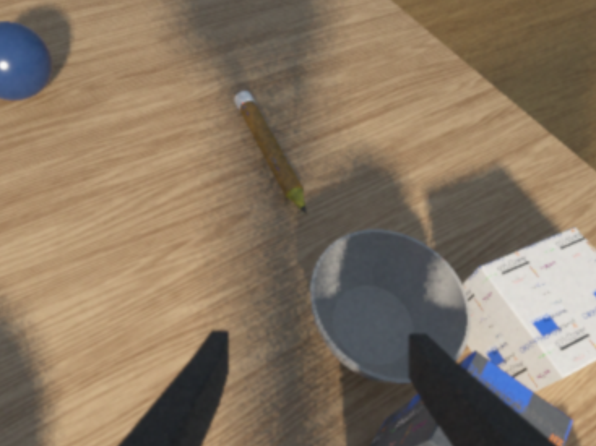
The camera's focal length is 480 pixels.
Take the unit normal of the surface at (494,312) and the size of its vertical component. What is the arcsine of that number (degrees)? 0
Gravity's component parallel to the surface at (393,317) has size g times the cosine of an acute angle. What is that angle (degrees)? 90
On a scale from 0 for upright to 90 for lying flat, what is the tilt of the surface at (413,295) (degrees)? 36
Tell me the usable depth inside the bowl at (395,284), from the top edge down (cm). 4.2
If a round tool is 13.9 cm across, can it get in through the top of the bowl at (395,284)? no
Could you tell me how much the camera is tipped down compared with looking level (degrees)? 56
